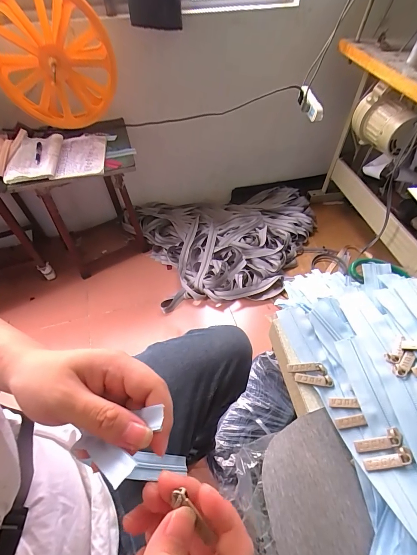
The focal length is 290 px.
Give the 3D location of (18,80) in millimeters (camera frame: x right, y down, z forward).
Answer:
(-567, -584, 900)

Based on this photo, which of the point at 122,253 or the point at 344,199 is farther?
the point at 344,199

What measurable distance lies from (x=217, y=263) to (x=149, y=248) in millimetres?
360

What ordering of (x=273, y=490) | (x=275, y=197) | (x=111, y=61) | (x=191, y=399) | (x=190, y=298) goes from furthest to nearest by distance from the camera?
(x=275, y=197) → (x=190, y=298) → (x=111, y=61) → (x=191, y=399) → (x=273, y=490)

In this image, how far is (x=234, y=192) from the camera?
159.3cm

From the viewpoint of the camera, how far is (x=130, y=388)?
211mm

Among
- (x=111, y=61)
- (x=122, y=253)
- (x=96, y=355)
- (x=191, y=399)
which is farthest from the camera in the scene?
(x=122, y=253)

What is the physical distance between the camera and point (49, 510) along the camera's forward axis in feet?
0.904

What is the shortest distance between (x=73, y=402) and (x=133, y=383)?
4.1 centimetres

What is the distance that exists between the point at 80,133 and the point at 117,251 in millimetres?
536

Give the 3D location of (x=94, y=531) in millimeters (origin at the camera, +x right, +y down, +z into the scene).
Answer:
(-126, 283, 302)

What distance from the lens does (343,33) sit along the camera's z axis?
1.368 metres

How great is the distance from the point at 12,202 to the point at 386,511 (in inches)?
57.14

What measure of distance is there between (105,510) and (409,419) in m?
0.337

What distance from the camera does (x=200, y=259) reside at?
1351mm

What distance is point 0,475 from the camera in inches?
9.41

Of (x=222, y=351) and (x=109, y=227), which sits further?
(x=109, y=227)

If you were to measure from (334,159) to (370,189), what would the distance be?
24.2cm

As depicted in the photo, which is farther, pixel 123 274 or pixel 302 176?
pixel 302 176

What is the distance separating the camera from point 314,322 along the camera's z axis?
0.340 metres

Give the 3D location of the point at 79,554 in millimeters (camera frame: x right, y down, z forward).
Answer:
(-137, 296, 289)

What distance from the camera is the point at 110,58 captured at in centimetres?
88.3

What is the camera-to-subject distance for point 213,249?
4.398ft
